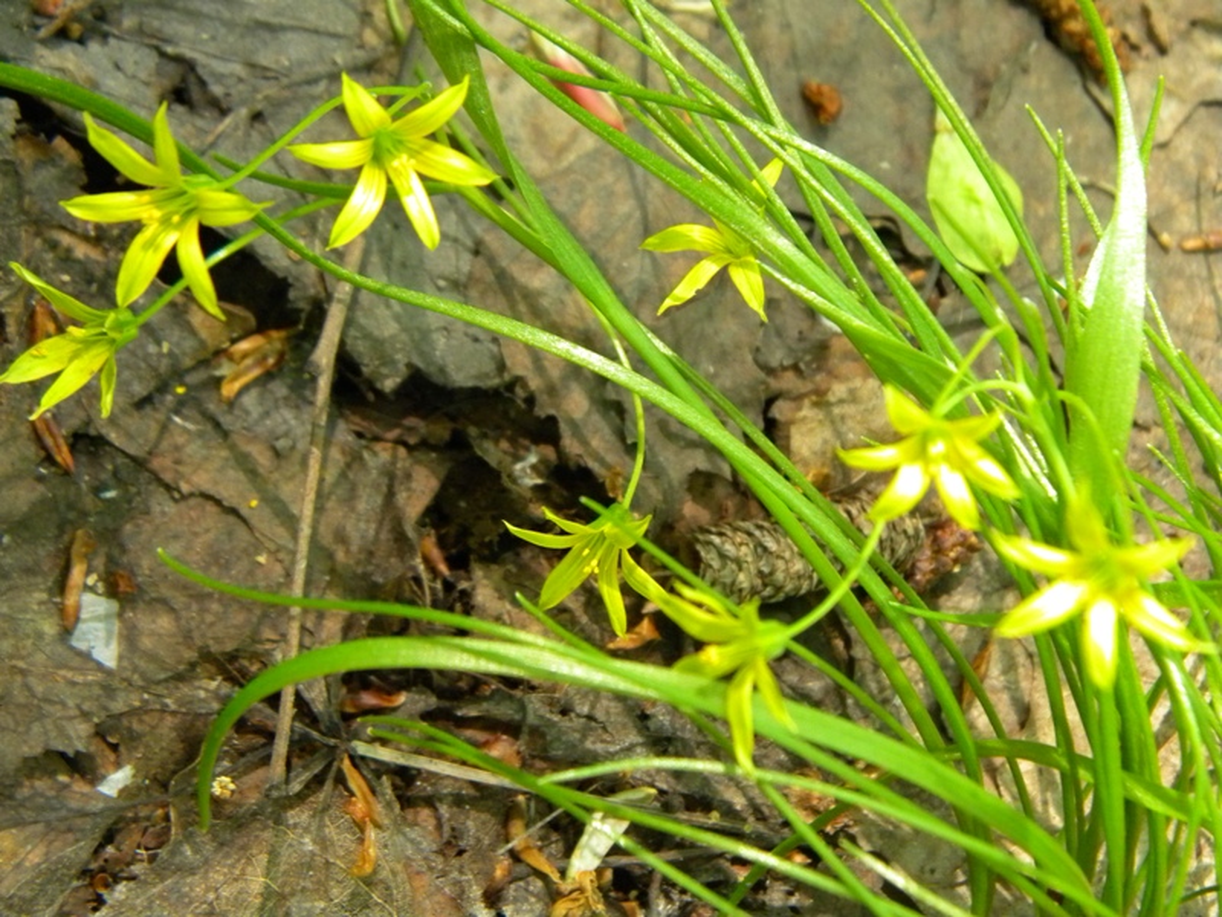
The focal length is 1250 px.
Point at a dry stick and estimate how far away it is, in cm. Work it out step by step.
Pixel: (309, 497)
Edges: (272, 786), (359, 236)
Apparent size = √((359 - 272)² + (786 - 236)²) = 557 px
True size ≈ 5.5 cm
Depth = focal length × true size / apparent size = 1250 × 5.5 / 557 = 12.3 cm
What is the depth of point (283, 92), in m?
0.129
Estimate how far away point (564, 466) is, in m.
0.128
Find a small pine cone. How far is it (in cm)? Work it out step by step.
Pixel: (781, 558)
Edges: (701, 567), (924, 537)
Apparent size = √((924 - 701)² + (567 - 537)²) = 225 px
True size ≈ 2.2 cm
Depth = focal length × true size / apparent size = 1250 × 2.2 / 225 = 12.2 cm
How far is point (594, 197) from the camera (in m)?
0.137
